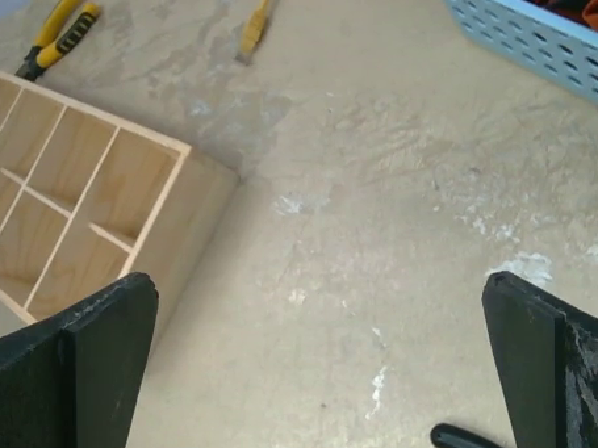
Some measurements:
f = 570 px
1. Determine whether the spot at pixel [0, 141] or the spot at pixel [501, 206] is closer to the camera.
spot at pixel [501, 206]
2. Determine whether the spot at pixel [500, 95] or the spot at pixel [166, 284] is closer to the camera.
spot at pixel [500, 95]
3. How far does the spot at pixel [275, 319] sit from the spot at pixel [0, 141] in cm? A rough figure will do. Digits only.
31
